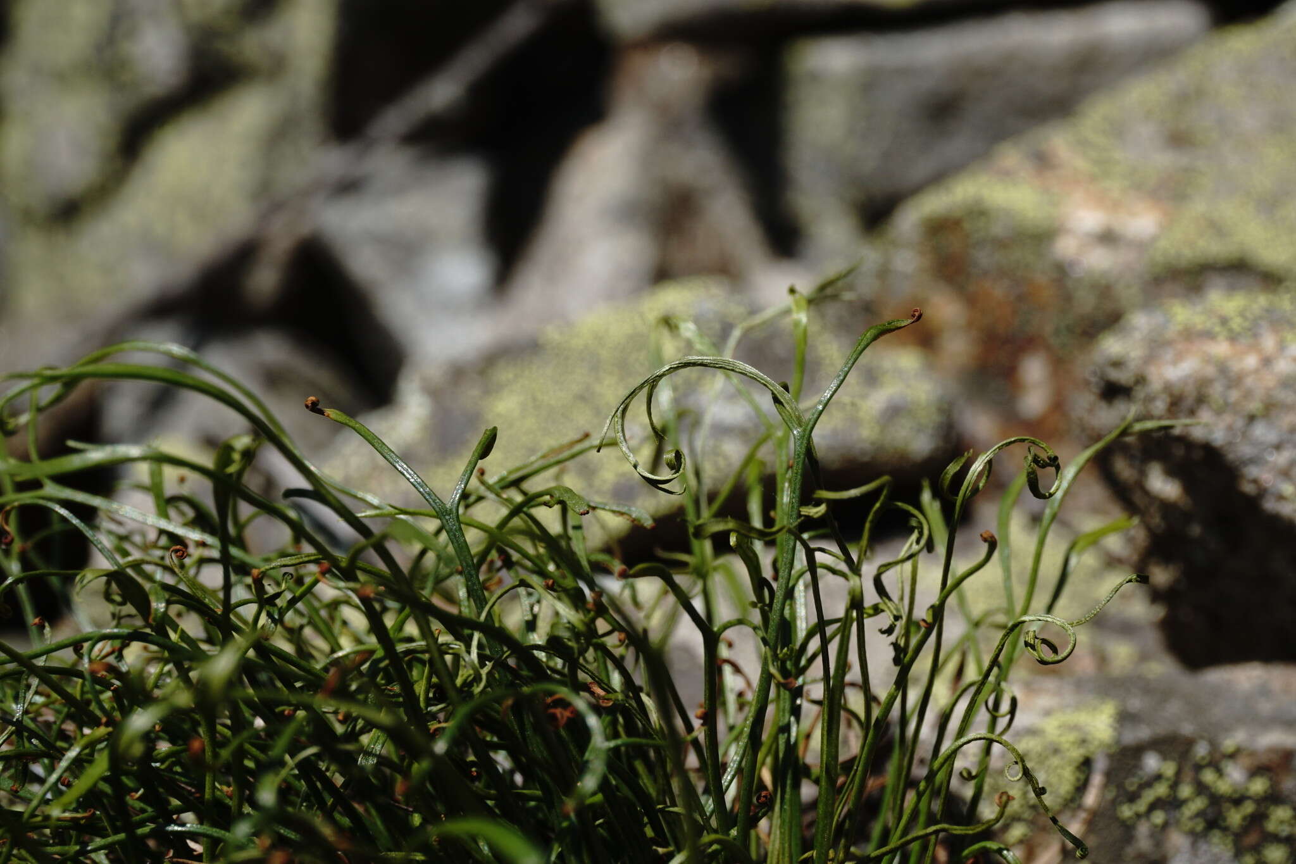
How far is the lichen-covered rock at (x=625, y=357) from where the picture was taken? 35.2 cm
